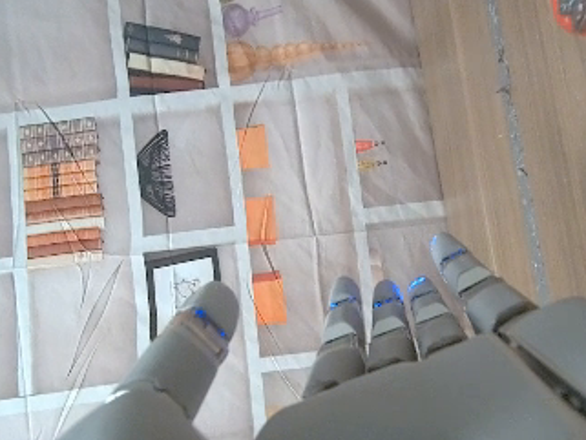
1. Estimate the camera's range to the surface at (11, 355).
58.8 centimeters
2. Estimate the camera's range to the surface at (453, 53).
41.9 centimeters
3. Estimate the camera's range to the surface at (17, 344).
59.0 centimeters
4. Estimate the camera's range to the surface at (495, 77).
31.4 centimeters
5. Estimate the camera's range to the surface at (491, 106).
32.8 centimeters
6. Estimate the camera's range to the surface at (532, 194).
26.9 centimeters
